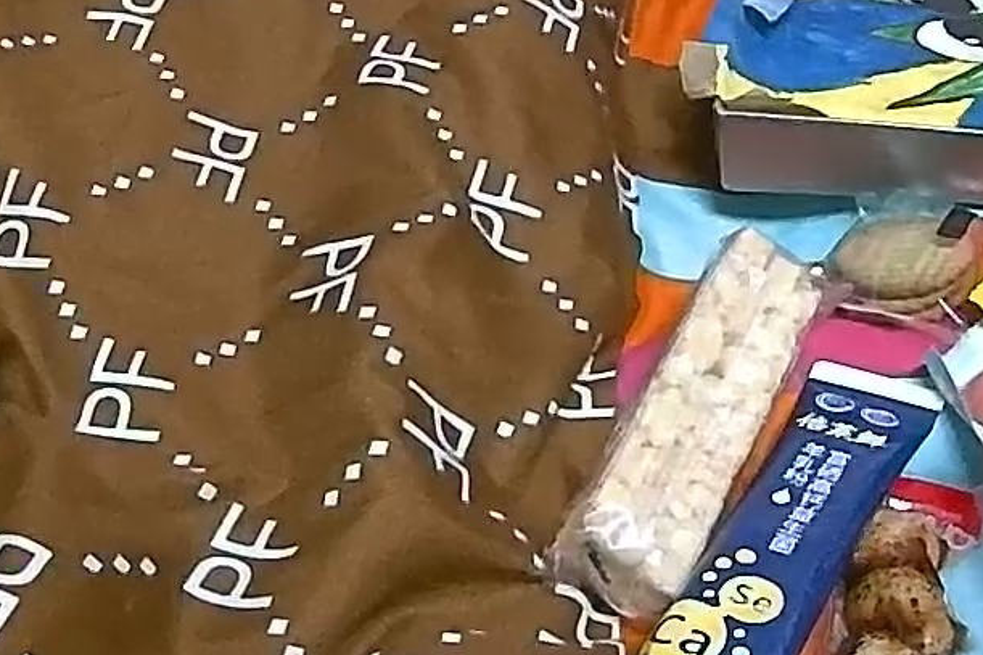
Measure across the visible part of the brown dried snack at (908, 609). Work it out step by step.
Actual size ≈ 3.2 cm
Endpoints: (849, 588), (958, 628)
Size in pixels = √((958 − 849)² + (628 − 588)²) = 116 px
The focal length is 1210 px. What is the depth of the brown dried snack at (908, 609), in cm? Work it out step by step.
Distance = focal length × actual size ÷ size in pixels = 1210 × 3.2 ÷ 116 = 33.4 cm
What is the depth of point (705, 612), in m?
0.30
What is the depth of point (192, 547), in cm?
29.8
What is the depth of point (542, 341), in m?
0.37
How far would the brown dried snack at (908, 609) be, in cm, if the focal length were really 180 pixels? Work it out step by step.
Distance = focal length × actual size ÷ size in pixels = 180 × 3.2 ÷ 116 = 5.0 cm
